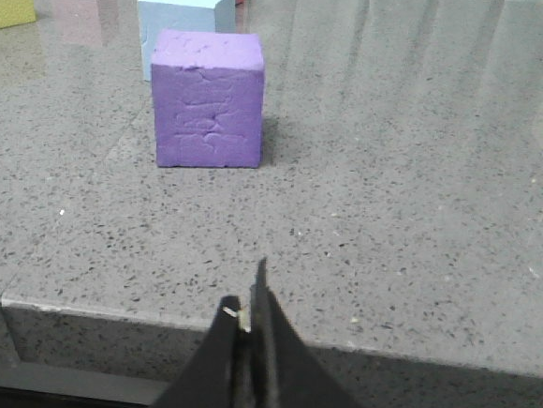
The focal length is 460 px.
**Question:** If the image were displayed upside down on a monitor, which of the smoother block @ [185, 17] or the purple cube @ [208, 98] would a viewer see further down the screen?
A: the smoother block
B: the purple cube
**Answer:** A

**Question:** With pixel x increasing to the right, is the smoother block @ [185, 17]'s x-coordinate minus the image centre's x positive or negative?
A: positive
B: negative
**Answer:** B

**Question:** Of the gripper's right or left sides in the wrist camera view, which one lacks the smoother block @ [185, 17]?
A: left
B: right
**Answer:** B

